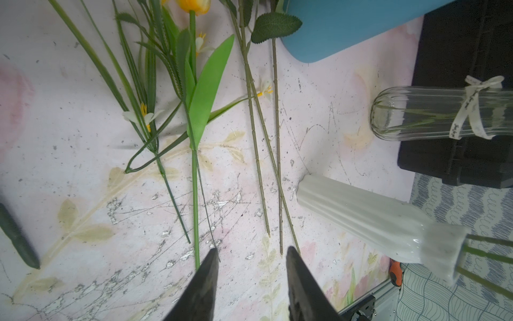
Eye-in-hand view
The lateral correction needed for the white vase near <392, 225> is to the right.
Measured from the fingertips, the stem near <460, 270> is 18.6 centimeters away.
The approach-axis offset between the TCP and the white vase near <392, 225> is 7.0 centimeters.
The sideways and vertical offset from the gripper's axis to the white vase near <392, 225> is 14.2 centimeters right and 5.3 centimeters down.
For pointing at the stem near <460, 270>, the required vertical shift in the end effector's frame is down.
